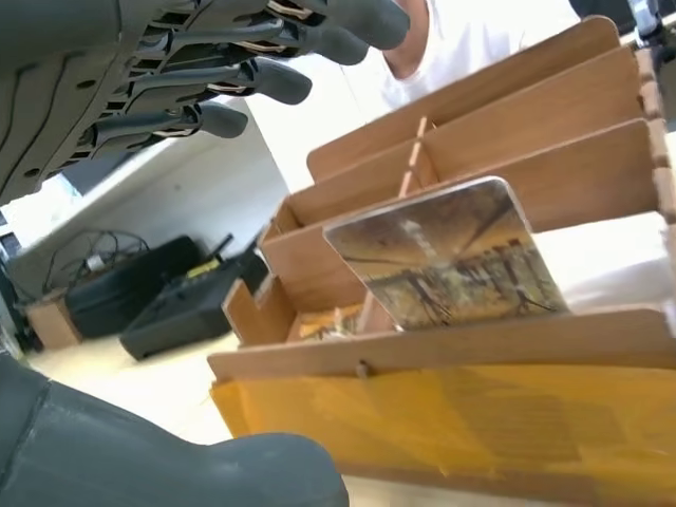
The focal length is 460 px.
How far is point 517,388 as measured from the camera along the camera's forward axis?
0.13 metres

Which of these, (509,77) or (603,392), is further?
(509,77)

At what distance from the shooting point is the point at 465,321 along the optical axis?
13.5 cm

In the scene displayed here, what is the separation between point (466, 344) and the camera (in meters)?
0.14

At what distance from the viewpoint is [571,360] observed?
122 mm

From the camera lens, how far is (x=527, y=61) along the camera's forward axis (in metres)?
0.20

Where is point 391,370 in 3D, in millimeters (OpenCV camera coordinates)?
(17, 39, 154)

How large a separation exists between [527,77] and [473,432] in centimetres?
15.0

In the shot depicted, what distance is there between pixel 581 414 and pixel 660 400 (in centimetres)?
1.9

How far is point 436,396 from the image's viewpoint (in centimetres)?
14.9

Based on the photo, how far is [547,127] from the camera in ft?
0.63

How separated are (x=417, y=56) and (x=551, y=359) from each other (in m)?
0.68

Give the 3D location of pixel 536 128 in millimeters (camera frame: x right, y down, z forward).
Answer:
(80, -51, 193)

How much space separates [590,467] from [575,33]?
0.16m

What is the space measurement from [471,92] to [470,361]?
0.14 m

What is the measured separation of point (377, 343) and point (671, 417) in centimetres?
7.7

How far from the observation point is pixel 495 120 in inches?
7.87

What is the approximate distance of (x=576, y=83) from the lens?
7.18 inches

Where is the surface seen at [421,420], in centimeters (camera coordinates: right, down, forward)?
(2.8, 5.7, 15.7)

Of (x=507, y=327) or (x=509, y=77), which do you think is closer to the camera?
(x=507, y=327)
